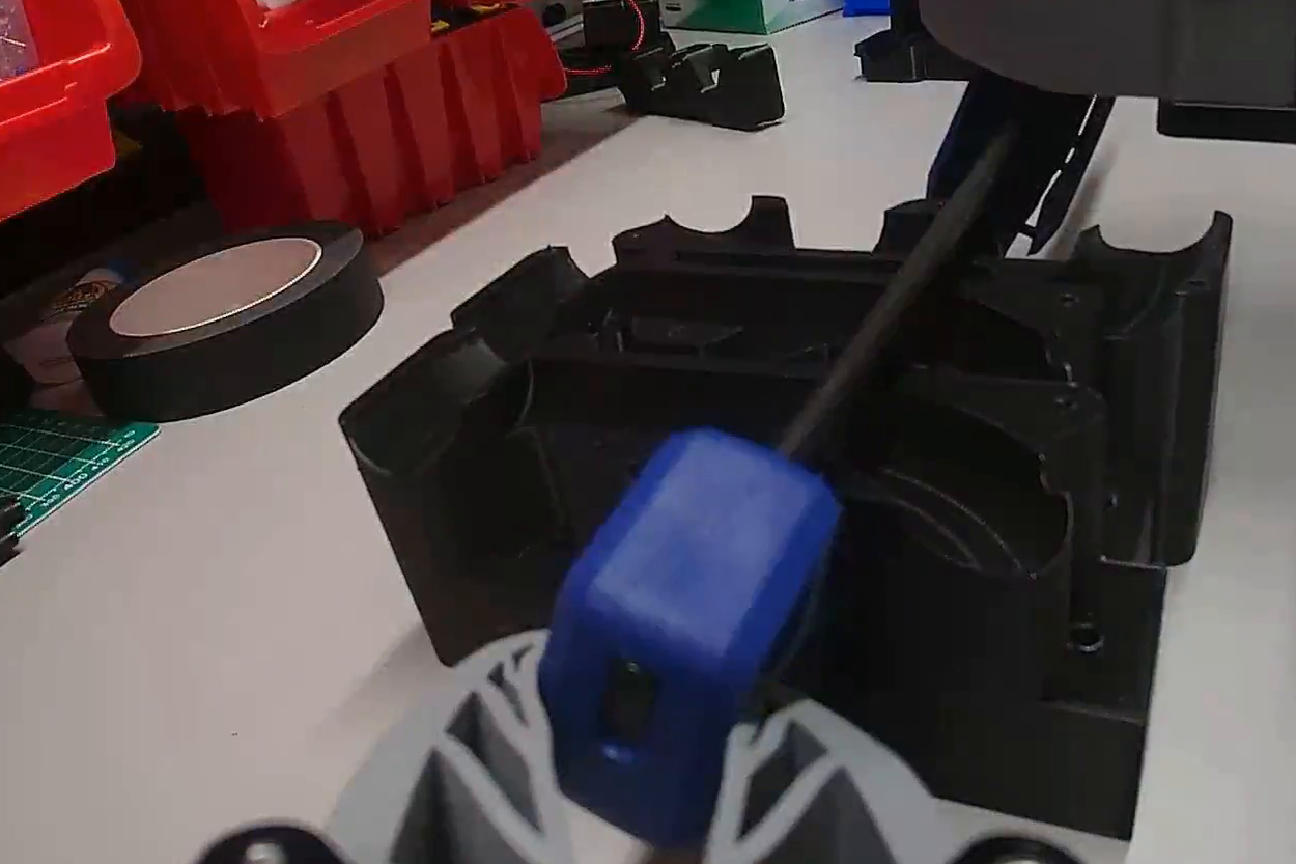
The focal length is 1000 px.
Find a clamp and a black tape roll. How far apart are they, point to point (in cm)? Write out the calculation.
Clamp: at (683, 626), depth ≈ 10.6 cm
Black tape roll: at (221, 315), depth ≈ 33.4 cm
Gap across the image ≈ 15.8 cm
Depth gap = 33.4 − 10.6 = 22.8 cm
Total distance = √(gap across the image² + depth gap²) = √(15.8² + 22.8²) = 27.7 cm
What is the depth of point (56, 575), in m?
0.26
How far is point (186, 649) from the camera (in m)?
0.22
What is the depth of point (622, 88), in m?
0.56
